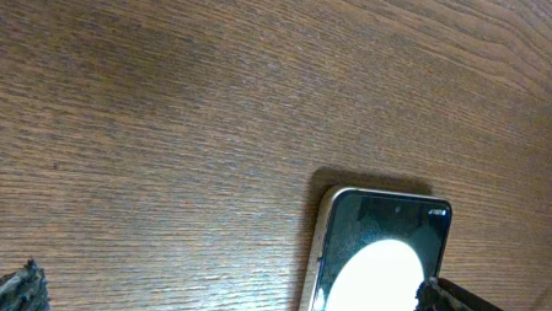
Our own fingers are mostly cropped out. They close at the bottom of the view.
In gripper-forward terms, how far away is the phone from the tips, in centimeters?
6.4 centimetres
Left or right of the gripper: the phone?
right
